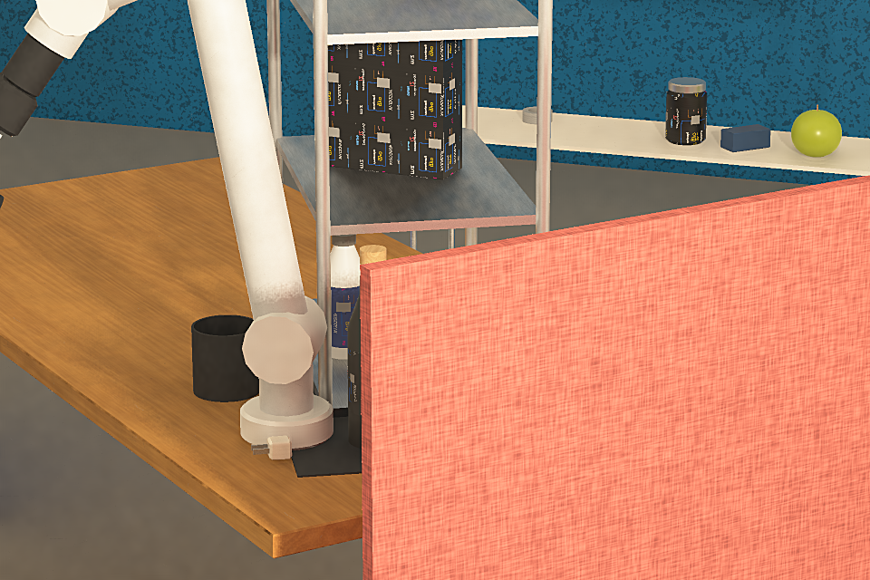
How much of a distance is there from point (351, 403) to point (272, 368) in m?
0.101

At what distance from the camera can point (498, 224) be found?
3.044m

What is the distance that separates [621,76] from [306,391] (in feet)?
12.104

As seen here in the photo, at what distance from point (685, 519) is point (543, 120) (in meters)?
0.533

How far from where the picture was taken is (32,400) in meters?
5.030

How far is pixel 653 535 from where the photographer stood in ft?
8.908

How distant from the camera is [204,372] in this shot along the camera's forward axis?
3.130 metres

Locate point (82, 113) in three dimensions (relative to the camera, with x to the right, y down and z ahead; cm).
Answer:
(-96.0, -47.9, 709.2)

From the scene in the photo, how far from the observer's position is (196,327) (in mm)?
3160

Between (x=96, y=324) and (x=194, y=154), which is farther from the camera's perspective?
(x=194, y=154)

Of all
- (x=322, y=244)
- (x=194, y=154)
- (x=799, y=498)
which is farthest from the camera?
(x=194, y=154)

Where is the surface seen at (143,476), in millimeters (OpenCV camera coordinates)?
(-520, 333, 4659)

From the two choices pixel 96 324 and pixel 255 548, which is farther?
pixel 255 548

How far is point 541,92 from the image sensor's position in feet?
9.836

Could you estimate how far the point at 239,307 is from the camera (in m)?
3.477

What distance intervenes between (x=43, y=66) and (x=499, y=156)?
12.587ft

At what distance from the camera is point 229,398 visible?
313.3cm
